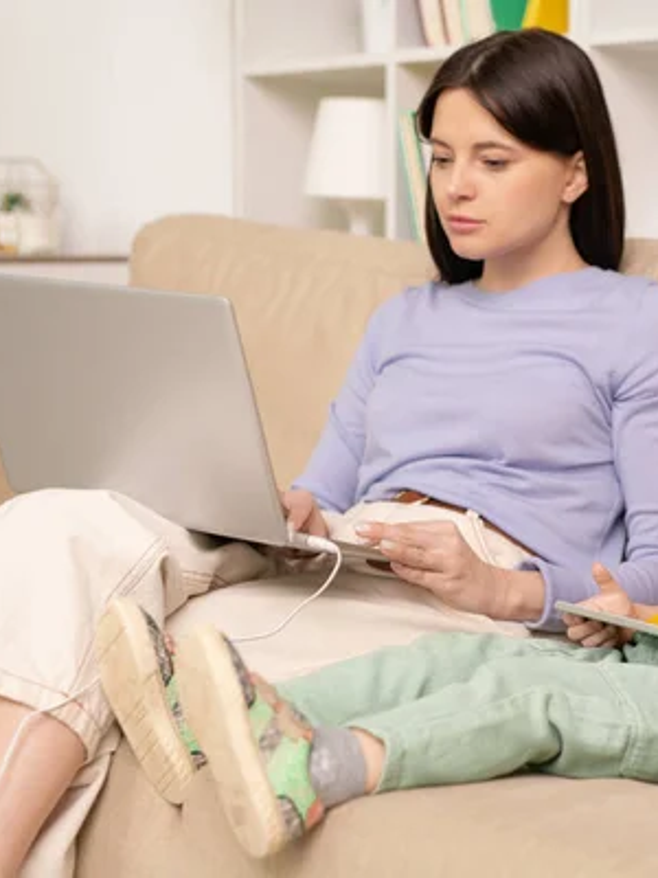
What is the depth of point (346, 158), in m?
2.73
